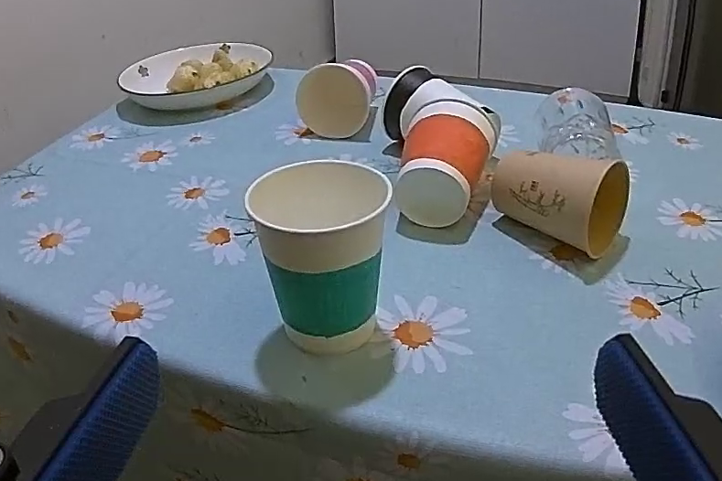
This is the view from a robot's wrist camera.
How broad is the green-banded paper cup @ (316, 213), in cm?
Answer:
6.1 cm
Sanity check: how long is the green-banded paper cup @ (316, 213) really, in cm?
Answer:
10.5 cm
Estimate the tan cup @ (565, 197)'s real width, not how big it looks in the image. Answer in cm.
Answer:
5.7 cm
